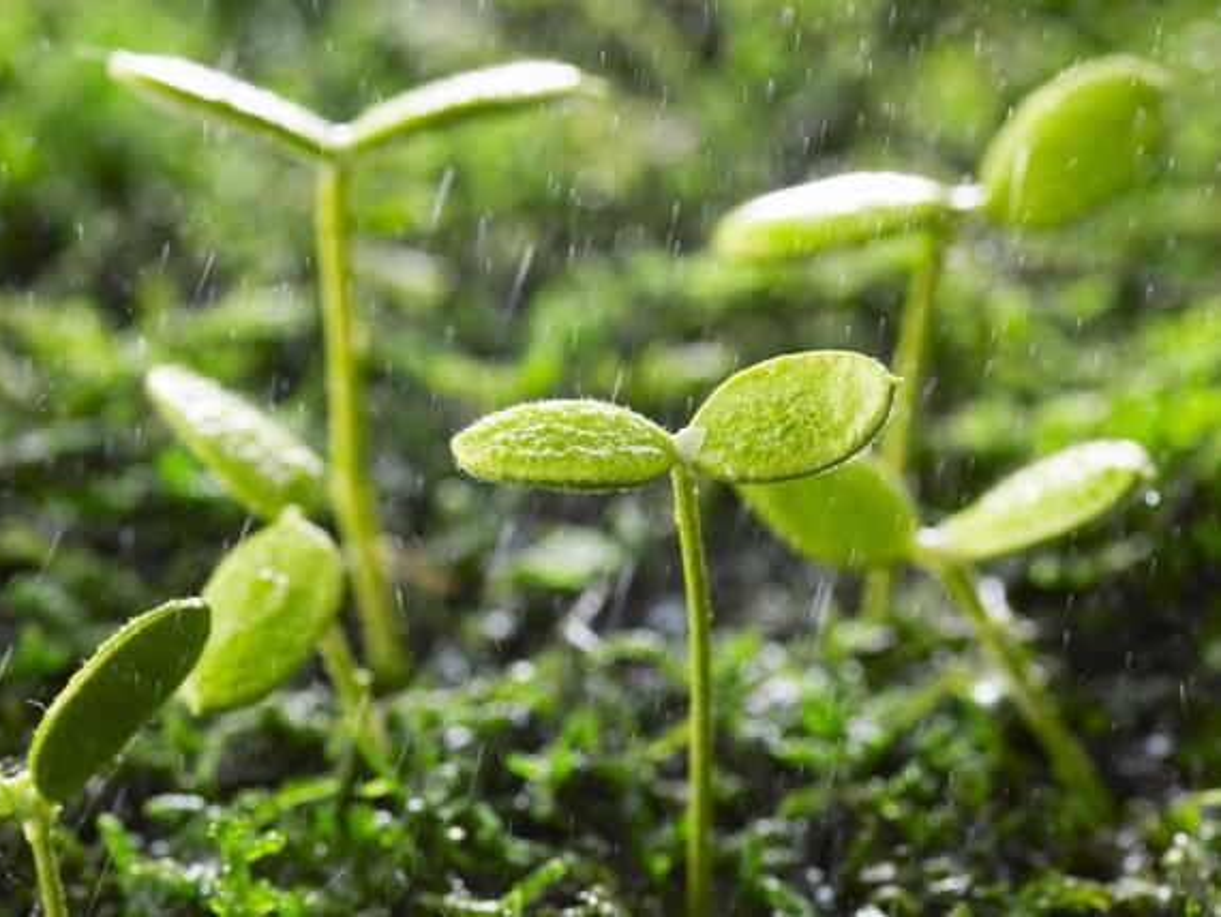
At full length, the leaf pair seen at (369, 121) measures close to 0.046 m.
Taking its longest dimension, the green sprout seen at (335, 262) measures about 0.055 m.
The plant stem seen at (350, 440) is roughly 0.004 m across.
